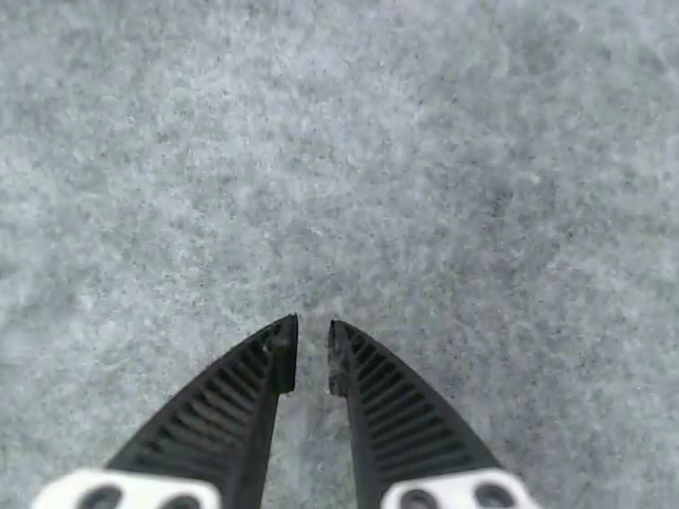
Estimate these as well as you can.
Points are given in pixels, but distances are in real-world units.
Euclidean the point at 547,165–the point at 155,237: 0.121 metres
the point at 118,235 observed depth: 0.146 metres
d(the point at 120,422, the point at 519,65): 0.162 metres
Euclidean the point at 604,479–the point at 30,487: 0.168 metres
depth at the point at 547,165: 0.146 metres
